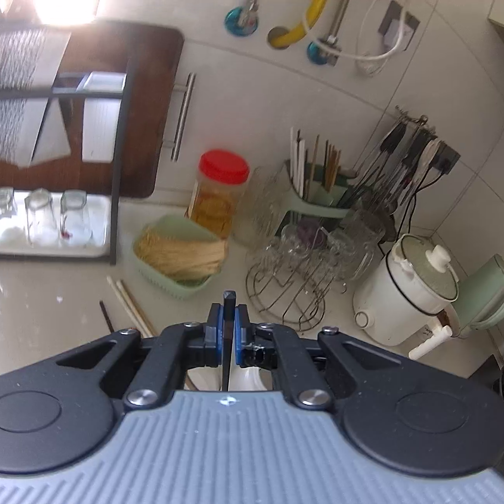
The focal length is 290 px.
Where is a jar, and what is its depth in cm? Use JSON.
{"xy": [222, 170], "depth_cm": 49.0}
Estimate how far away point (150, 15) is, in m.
0.339
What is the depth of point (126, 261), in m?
0.494
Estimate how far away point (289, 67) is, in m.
0.455
